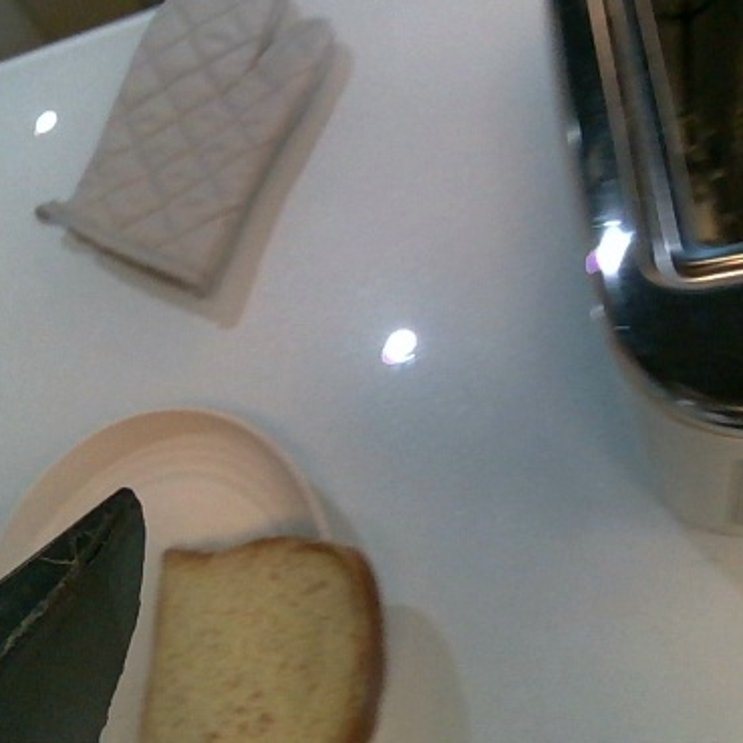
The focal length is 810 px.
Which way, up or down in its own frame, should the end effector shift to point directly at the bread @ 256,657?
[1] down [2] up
1
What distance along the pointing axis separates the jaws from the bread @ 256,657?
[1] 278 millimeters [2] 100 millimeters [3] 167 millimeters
3
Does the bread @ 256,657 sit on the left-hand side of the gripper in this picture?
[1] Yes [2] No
1
